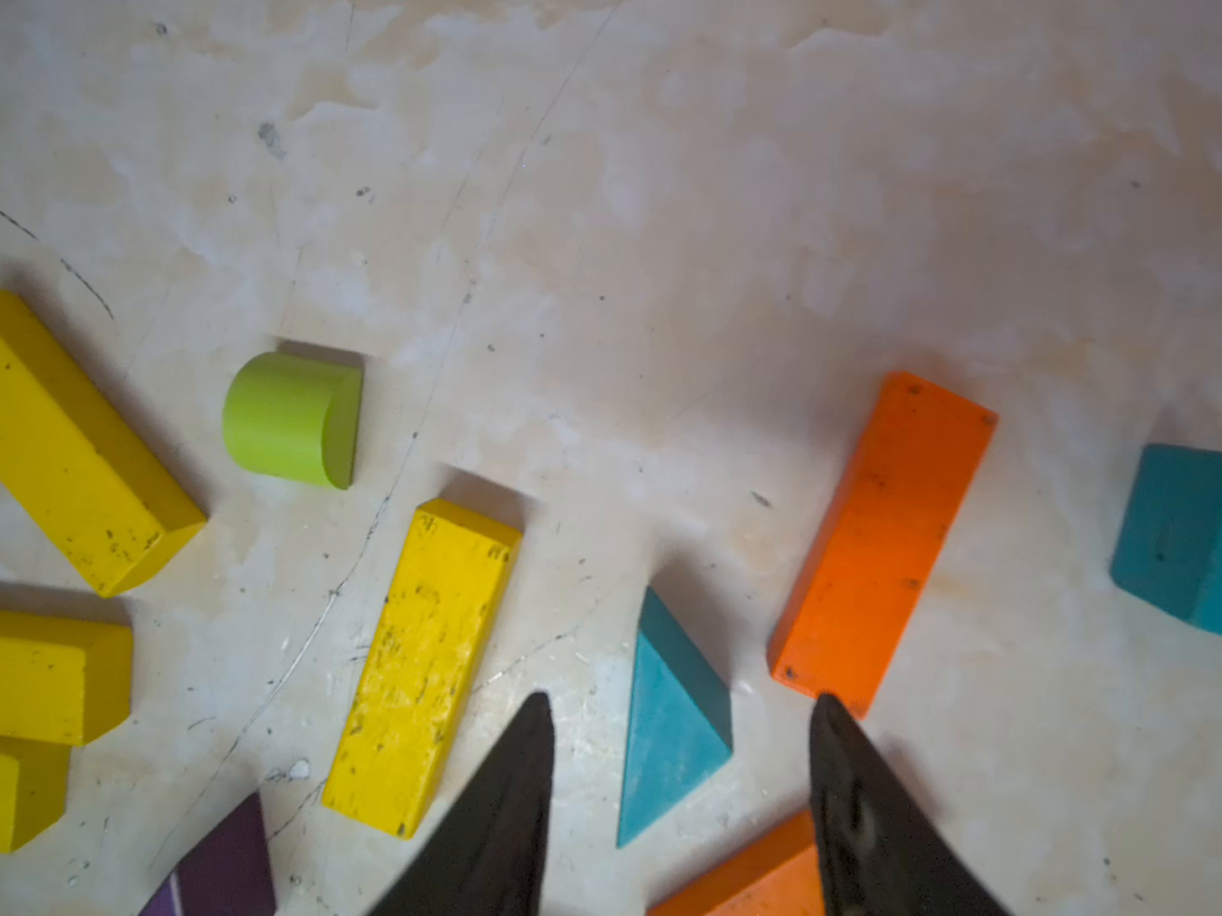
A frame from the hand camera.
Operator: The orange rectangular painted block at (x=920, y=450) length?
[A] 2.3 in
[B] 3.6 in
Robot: [B] 3.6 in
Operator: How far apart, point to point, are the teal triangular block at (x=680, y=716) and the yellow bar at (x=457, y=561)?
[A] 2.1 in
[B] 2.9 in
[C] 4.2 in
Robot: [B] 2.9 in
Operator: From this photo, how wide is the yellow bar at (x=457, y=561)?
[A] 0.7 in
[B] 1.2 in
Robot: [B] 1.2 in
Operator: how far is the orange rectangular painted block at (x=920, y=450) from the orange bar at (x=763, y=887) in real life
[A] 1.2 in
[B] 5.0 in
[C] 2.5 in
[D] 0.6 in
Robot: [B] 5.0 in
